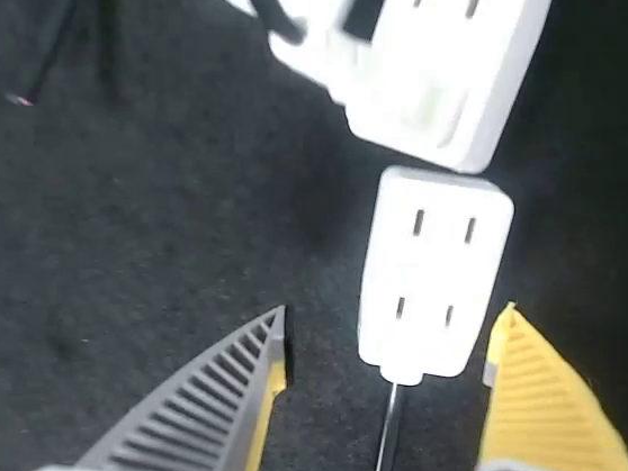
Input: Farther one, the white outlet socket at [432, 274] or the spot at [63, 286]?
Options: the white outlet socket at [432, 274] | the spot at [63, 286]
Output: the spot at [63, 286]
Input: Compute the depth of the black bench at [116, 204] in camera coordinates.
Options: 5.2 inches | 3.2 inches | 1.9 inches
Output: 5.2 inches
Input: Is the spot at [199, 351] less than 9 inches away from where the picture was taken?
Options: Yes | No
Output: Yes
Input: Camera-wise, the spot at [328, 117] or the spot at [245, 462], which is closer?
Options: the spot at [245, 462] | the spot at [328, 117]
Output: the spot at [245, 462]
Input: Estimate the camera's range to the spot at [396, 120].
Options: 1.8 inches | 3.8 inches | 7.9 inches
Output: 3.8 inches
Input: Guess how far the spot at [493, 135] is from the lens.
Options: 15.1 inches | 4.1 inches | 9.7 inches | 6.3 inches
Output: 4.1 inches
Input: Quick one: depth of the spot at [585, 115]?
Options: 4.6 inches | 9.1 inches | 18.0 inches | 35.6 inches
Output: 4.6 inches
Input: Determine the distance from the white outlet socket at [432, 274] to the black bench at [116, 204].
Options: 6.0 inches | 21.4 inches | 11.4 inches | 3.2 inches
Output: 3.2 inches
